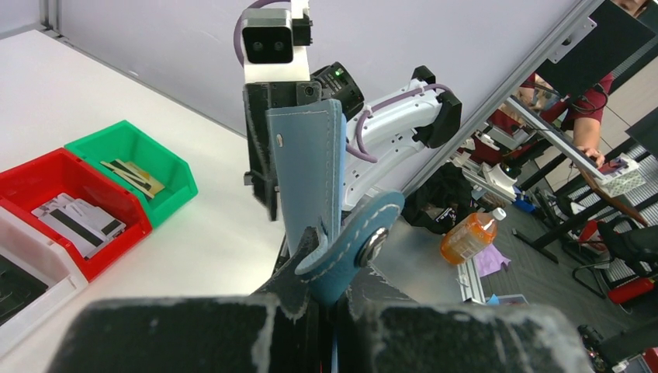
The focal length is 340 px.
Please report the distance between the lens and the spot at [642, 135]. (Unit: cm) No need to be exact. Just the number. 373
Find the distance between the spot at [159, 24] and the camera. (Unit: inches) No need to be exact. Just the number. 31
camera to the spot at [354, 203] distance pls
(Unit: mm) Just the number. 662
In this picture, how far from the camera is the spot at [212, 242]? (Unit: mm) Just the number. 628
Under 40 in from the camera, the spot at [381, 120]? Yes.
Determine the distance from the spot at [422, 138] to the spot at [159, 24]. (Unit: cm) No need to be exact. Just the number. 68
